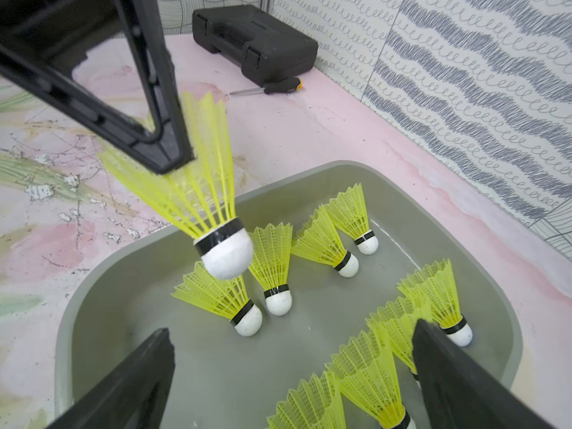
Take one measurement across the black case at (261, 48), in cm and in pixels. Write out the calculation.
True span ~ 26.5 cm
Opposite edges: (194, 11), (304, 72)
Apparent span = sqrt((304 - 194)**2 + (72 - 11)**2) = 126 px
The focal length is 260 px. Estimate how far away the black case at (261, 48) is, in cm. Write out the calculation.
Depth = focal length * true span / apparent span = 260 * 26.5 / 126 = 54.7 cm
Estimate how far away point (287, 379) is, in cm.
23.0
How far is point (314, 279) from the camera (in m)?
0.296
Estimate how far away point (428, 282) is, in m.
0.265
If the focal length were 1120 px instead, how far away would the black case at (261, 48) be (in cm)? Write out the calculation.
Depth = focal length * true span / apparent span = 1120 * 26.5 / 126 = 235.6 cm
